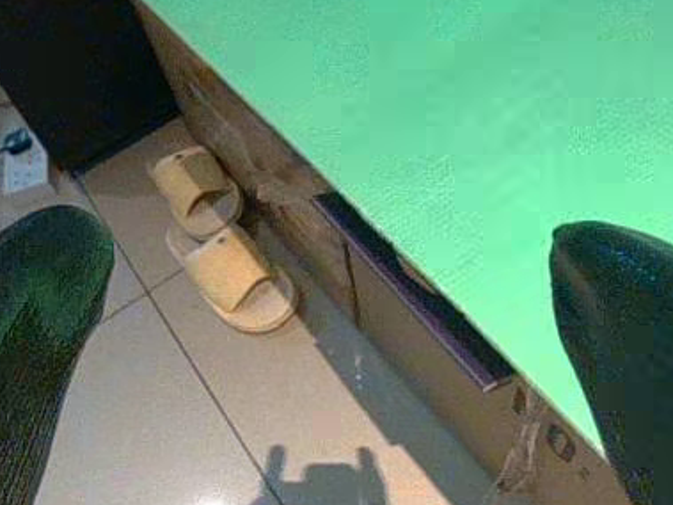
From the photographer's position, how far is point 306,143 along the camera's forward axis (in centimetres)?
34.6

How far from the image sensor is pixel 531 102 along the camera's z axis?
344 millimetres

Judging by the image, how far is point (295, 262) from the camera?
1.000 meters

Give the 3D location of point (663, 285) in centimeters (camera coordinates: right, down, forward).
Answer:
(3.5, 0.3, 8.1)

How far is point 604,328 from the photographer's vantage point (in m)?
0.091

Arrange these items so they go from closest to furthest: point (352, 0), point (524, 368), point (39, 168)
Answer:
point (524, 368) < point (352, 0) < point (39, 168)

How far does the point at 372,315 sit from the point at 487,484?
0.216 meters

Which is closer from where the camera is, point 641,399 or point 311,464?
point 641,399

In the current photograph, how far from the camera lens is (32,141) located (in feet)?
3.780

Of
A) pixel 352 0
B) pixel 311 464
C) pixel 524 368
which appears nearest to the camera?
pixel 524 368

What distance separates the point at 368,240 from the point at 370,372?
594mm

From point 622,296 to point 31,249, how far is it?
0.226 ft

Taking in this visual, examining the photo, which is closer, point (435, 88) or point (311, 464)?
point (435, 88)

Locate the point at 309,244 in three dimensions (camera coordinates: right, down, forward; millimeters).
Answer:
(-32, -9, 872)

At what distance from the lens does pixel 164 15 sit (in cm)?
42.0

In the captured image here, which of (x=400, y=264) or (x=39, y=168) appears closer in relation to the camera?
(x=400, y=264)

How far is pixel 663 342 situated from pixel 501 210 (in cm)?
23.5

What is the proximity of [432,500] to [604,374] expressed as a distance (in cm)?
77.3

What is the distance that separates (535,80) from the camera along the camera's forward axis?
1.154 feet

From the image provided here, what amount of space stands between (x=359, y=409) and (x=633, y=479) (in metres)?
0.810

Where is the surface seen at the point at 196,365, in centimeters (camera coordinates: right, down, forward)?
(-18.0, 14.5, 93.3)

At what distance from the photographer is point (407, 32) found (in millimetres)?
383

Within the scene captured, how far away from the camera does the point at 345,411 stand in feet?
2.894
